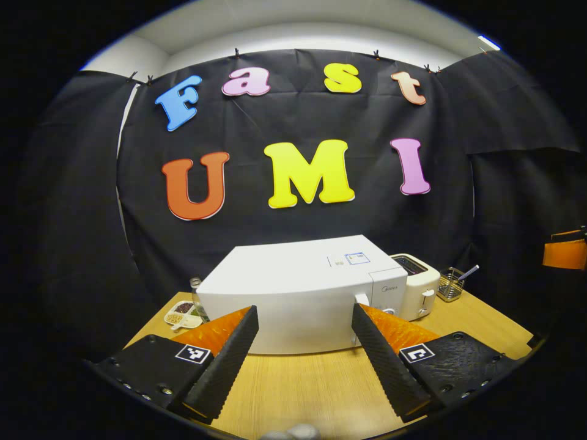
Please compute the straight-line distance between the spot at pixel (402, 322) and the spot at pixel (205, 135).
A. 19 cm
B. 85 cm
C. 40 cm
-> B.
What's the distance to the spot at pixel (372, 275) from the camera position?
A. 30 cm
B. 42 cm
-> A.
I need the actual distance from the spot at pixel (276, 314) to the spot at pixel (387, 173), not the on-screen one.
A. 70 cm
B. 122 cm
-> A.
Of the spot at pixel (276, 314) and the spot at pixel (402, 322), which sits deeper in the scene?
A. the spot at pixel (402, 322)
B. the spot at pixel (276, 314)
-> B.
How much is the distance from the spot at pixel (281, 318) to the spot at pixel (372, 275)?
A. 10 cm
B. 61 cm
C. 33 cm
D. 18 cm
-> D.
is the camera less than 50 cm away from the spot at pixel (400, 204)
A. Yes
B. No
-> B.
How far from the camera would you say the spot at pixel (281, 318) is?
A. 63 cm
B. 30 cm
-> B.
